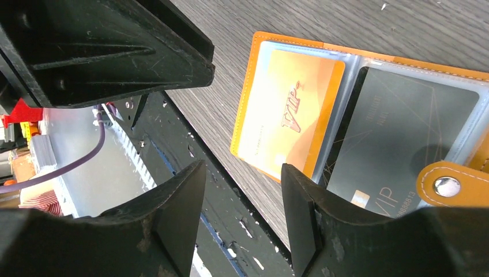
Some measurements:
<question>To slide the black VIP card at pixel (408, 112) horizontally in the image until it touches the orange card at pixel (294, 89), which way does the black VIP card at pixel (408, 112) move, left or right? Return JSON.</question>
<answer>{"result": "left"}</answer>
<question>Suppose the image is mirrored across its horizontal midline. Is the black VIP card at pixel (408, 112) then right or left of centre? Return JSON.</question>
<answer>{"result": "right"}</answer>
